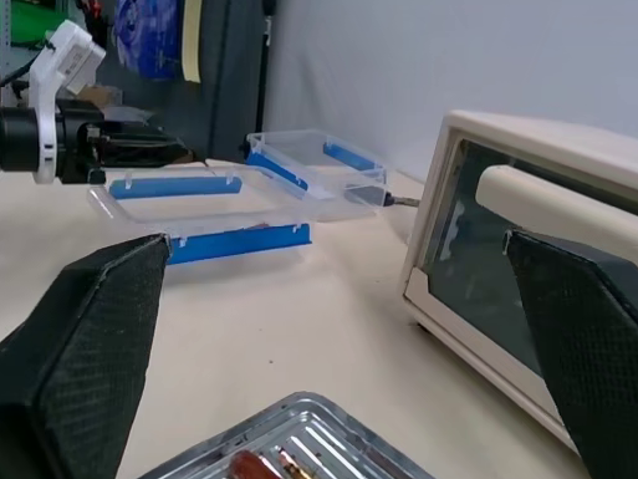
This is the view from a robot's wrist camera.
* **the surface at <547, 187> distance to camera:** 28 centimeters
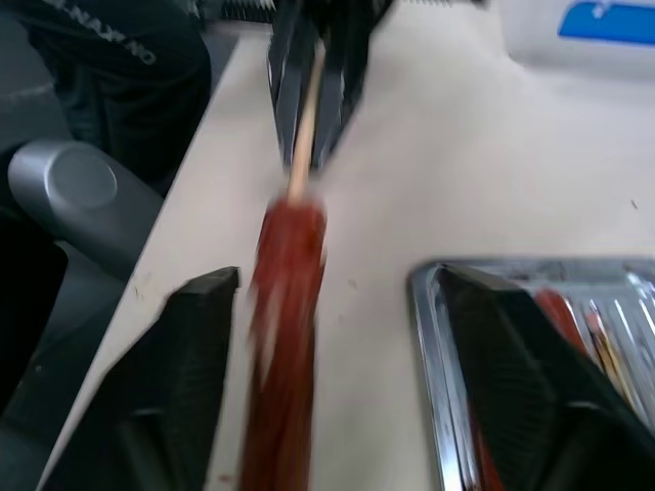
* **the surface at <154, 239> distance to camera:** 20 centimeters
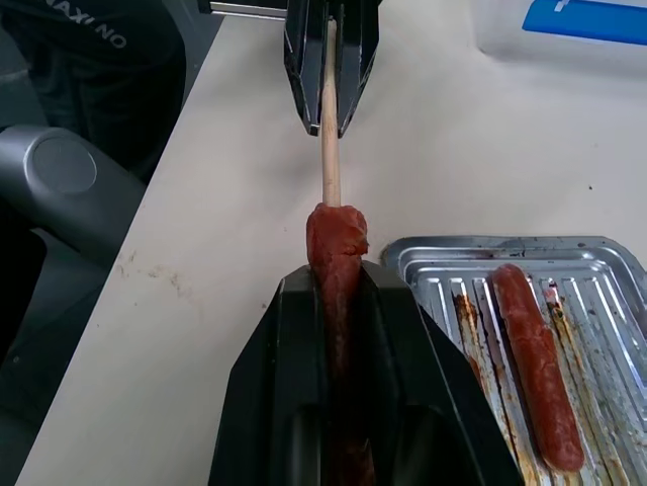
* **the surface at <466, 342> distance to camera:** 18 centimeters
